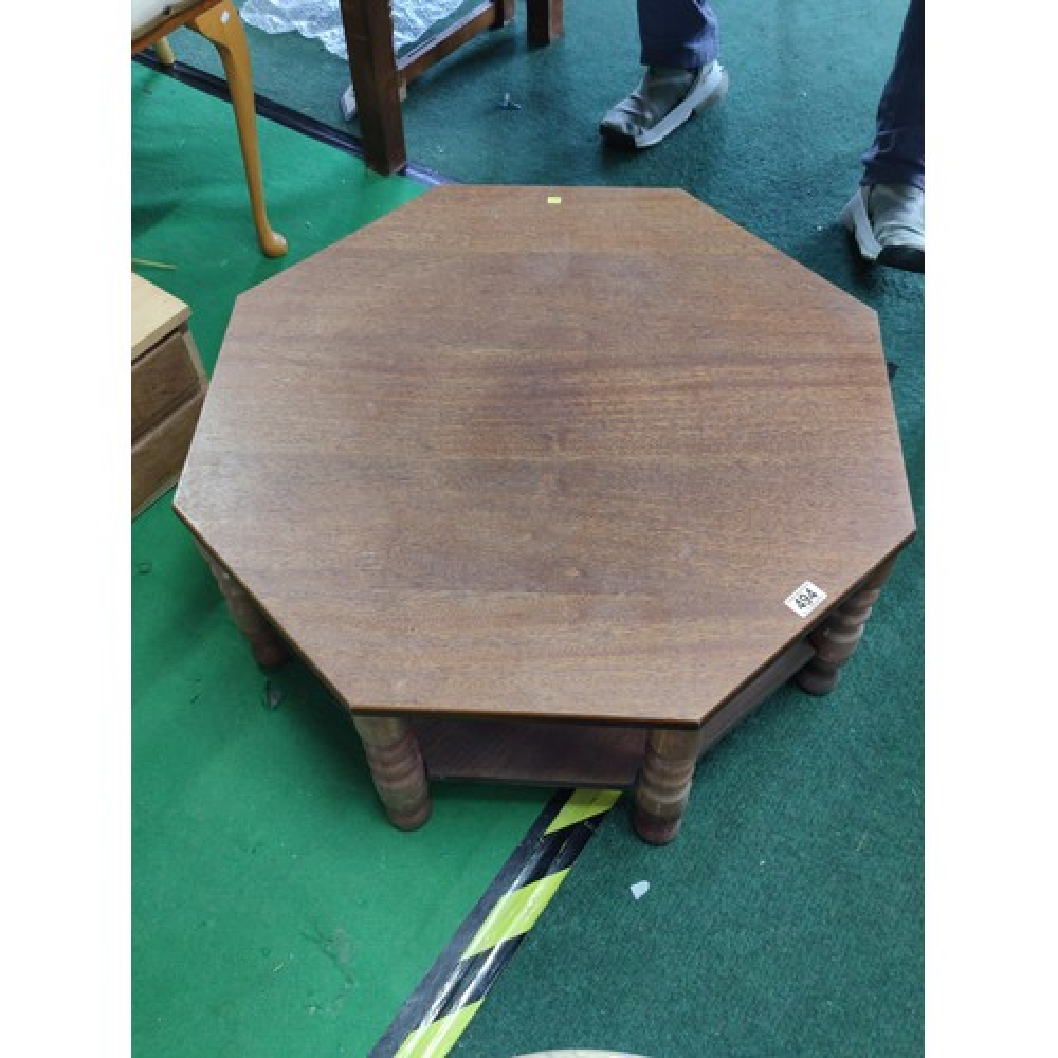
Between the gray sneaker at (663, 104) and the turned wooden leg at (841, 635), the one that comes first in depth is the turned wooden leg.
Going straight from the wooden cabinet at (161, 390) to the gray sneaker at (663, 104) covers 3.7 feet.
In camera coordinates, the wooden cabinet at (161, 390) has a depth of 6.4 feet.
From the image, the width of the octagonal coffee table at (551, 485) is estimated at 2.7 feet.
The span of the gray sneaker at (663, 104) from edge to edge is 0.4 feet.
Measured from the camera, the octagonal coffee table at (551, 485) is 5.2 feet away.
